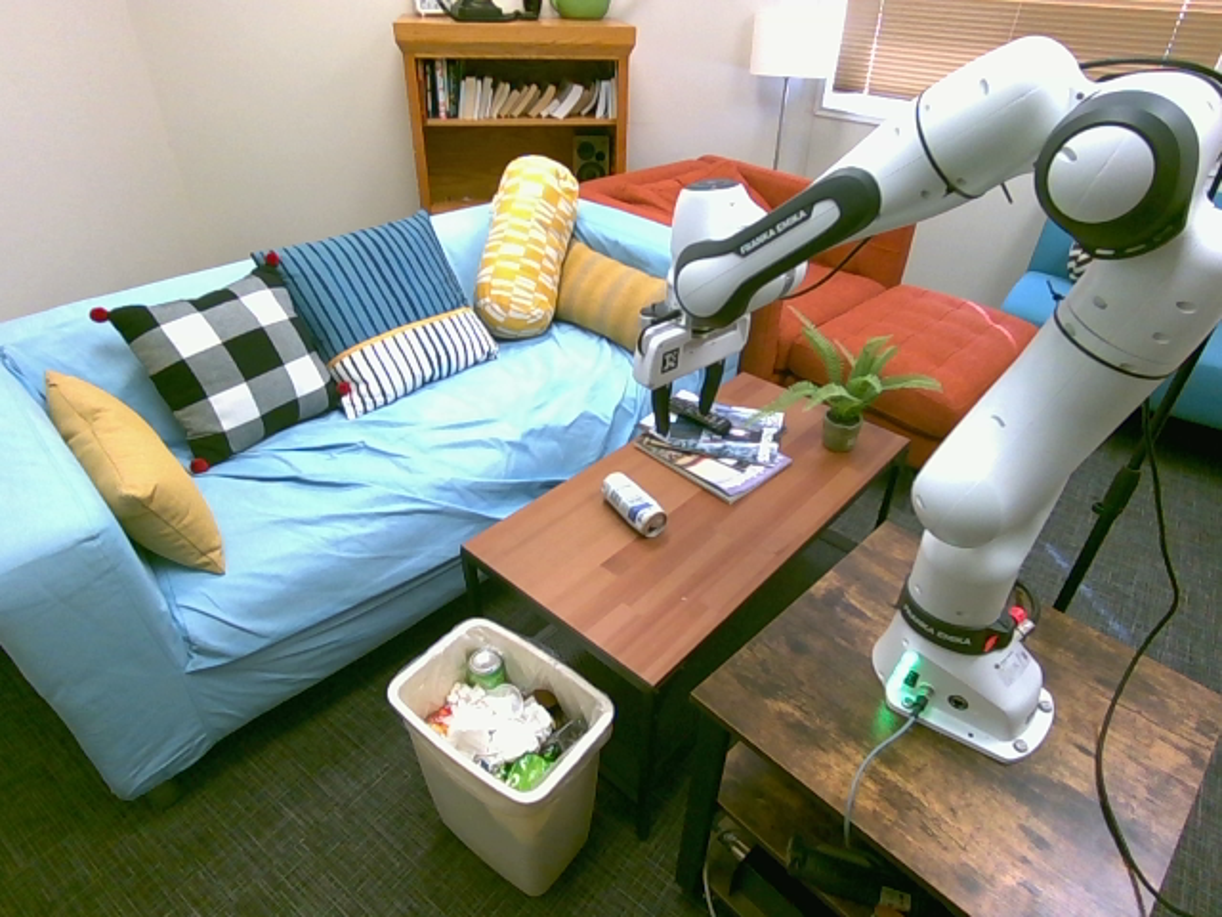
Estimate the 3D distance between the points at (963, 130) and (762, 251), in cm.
20.6
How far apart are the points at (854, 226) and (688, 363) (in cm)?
34.9
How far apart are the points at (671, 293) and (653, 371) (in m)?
0.10
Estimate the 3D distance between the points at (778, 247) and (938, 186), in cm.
15.4
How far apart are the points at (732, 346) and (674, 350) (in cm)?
12.0
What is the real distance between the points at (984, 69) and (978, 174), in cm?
8.4
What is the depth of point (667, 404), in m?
1.06
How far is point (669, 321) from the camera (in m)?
0.98
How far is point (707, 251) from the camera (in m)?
0.82
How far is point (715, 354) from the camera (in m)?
1.06
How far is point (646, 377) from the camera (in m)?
0.99
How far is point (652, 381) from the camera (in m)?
1.00
